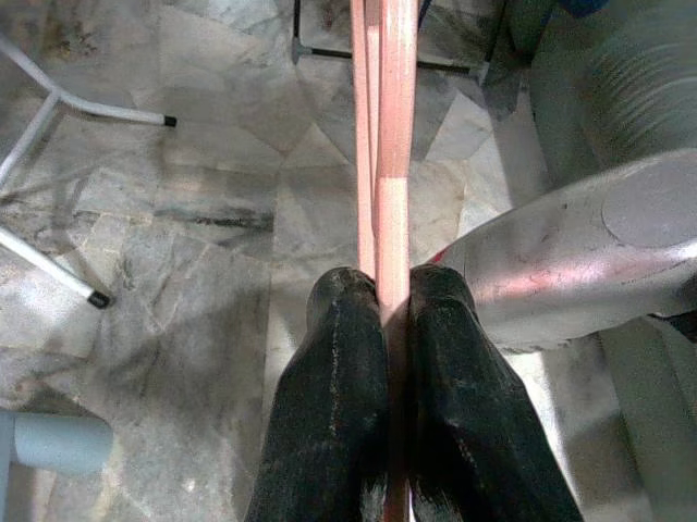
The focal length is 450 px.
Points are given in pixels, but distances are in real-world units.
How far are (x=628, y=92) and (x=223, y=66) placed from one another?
96.1 centimetres

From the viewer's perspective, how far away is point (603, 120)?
31.02 inches

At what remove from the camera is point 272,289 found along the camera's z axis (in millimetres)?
858

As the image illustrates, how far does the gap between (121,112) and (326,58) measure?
593 millimetres

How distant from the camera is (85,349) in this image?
2.494ft

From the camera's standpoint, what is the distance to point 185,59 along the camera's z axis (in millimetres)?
1184

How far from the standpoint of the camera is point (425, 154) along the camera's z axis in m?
1.13

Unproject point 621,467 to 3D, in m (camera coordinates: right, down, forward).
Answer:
(0.495, 0.387, 0.808)

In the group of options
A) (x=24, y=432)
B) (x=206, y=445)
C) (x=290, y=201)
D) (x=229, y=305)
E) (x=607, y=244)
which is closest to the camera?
(x=607, y=244)

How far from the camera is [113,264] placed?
33.28 inches

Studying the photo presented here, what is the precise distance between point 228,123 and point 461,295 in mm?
1101

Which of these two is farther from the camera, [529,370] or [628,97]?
[529,370]

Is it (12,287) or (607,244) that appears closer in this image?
(607,244)

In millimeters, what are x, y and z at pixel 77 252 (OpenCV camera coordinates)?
(-535, -11, 849)

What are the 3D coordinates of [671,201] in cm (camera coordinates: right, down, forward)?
(15.0, -2.7, 20.6)

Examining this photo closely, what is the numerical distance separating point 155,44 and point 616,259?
1331 mm

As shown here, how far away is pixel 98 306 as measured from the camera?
2.587 feet

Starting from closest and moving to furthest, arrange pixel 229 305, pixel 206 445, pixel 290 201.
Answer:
pixel 206 445
pixel 229 305
pixel 290 201

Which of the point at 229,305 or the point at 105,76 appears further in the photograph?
the point at 105,76

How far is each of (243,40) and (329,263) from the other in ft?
2.55

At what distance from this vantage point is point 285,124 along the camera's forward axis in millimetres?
1101

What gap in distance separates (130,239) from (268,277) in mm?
289

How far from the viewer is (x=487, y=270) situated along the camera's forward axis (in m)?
0.28
